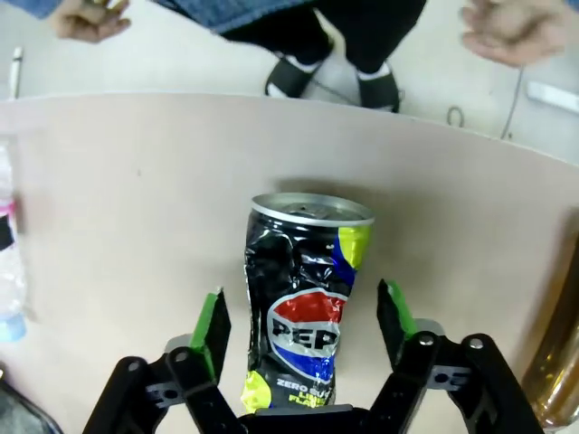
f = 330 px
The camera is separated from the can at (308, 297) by 10.7 centimetres.
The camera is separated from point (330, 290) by 10.7 centimetres.
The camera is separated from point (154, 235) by 15.3 centimetres.
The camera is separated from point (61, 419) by 23.3 centimetres.
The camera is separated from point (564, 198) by 11.7 centimetres.
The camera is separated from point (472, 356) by 8.5 centimetres.
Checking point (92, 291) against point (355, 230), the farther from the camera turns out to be point (92, 291).
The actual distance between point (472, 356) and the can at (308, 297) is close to 5.7 centimetres.
